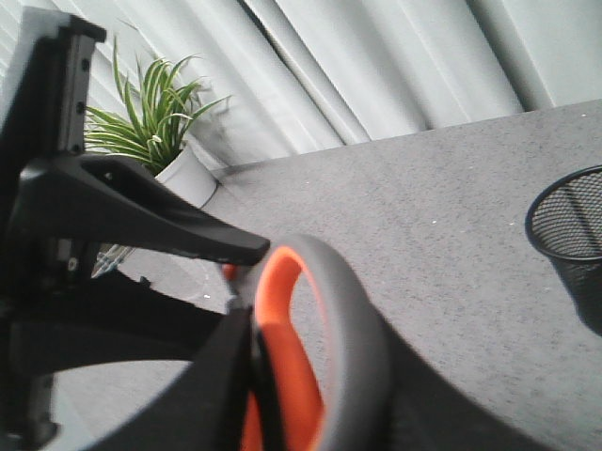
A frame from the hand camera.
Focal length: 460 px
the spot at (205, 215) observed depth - 177 millimetres
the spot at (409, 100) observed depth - 738 millimetres
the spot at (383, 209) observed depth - 637 millimetres
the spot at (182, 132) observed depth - 1079 millimetres
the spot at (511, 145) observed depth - 565 millimetres
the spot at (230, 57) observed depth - 877 millimetres
